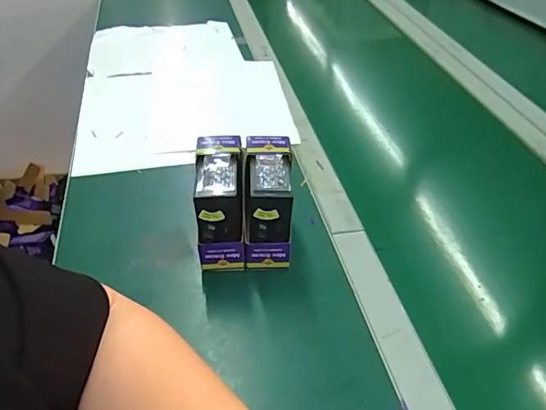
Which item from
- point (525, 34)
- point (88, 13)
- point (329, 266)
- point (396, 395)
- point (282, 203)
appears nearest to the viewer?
point (396, 395)

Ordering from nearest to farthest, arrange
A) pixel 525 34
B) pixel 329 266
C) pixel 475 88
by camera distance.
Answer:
pixel 329 266, pixel 475 88, pixel 525 34

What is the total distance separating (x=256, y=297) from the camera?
1.554 ft

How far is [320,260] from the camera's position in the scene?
0.517 m

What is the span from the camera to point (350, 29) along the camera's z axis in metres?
1.377

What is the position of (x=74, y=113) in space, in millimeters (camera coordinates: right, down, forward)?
(-630, -289, 1529)

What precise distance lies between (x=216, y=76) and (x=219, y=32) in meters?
0.108

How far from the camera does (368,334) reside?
1.461ft

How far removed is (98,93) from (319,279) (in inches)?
19.56

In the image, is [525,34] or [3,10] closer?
[525,34]

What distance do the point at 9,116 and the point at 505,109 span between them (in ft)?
4.808

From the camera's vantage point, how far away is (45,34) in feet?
4.535

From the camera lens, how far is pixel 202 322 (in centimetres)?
45.1

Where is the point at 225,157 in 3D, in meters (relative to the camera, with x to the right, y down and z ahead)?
(-0.047, -0.047, 0.482)

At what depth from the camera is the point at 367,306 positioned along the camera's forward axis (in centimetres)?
47.1

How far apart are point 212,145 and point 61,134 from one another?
1.252 m

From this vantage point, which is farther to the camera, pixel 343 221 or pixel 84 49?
pixel 84 49

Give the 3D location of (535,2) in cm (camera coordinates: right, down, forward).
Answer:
(59.5, -45.8, 109.4)

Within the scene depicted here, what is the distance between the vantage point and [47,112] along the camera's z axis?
1538 mm

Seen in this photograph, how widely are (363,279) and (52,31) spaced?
1260 mm

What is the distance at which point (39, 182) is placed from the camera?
4.100 feet

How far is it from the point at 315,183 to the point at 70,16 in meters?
1.026
